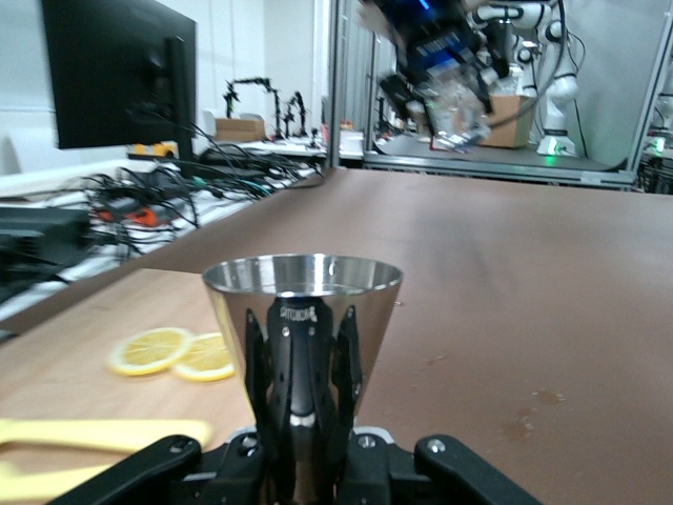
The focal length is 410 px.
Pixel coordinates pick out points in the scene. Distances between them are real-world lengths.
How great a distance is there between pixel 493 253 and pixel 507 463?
1.381 feet

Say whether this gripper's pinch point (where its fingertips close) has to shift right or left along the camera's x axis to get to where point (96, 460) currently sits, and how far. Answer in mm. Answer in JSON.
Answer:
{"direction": "left", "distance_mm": 113}

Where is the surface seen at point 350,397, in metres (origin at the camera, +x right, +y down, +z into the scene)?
(0.003, 0.033, 0.096)

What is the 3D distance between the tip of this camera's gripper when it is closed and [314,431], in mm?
75

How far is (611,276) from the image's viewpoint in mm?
545

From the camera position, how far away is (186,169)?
3.110ft

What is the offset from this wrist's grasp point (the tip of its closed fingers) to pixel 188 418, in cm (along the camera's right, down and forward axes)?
(-7.8, 3.2, 7.3)

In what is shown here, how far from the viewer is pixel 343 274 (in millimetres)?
142

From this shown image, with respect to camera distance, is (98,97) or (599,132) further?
(599,132)

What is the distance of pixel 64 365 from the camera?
281 mm

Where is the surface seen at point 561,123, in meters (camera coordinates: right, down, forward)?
(1.308, -0.789, 2.393)

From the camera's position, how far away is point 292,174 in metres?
1.235

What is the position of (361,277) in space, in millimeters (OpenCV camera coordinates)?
(7, 7, 138)

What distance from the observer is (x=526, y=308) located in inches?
17.28

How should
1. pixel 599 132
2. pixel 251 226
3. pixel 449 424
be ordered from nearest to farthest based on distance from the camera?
1. pixel 449 424
2. pixel 251 226
3. pixel 599 132

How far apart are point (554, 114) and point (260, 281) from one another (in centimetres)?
274.0

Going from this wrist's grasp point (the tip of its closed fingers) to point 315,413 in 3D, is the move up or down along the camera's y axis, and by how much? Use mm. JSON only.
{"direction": "up", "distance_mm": 27}

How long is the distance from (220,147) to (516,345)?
1.056 metres

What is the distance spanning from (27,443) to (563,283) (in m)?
0.542

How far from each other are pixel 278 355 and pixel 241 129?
2.613 m

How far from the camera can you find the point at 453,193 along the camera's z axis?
3.588ft

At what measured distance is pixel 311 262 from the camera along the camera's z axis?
146 mm

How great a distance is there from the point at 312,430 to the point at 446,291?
402 millimetres

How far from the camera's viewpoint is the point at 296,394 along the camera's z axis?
9.0cm

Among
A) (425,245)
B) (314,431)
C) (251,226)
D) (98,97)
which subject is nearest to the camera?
(314,431)

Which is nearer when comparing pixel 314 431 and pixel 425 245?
pixel 314 431

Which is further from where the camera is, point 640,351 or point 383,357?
point 640,351
